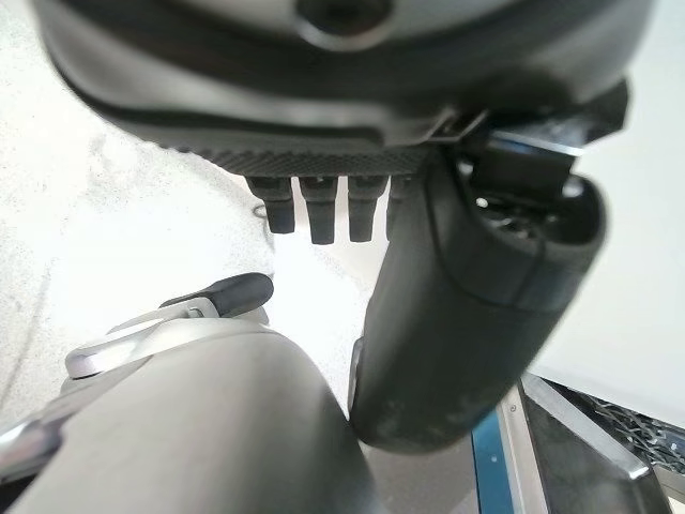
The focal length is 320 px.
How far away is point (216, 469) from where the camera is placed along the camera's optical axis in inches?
3.01

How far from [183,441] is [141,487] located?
0.012 meters

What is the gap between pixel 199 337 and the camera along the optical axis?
0.409 ft

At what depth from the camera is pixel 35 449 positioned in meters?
0.082

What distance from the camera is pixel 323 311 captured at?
73.6cm

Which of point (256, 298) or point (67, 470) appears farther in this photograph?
point (256, 298)

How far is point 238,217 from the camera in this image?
2.105ft

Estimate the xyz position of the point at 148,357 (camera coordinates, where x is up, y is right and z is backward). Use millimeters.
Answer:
(-32, -80, -129)

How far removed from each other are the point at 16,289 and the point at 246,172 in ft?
2.253

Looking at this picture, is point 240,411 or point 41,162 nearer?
point 240,411

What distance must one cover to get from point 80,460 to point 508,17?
0.119 metres

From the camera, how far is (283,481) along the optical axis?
80 millimetres

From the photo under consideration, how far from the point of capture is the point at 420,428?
0.067 meters

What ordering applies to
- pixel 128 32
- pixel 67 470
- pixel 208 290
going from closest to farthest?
pixel 128 32 → pixel 67 470 → pixel 208 290

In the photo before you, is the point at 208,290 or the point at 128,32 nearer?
the point at 128,32

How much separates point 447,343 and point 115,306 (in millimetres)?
683

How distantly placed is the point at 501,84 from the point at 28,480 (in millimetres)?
129

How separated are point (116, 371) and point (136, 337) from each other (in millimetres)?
58

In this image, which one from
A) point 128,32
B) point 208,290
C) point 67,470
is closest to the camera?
point 128,32

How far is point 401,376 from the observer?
0.209 feet

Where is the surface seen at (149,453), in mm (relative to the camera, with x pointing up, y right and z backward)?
(-43, -49, -79)

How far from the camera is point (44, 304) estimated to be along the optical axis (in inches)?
21.36

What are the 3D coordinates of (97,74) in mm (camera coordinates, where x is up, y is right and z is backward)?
(34, -44, -56)
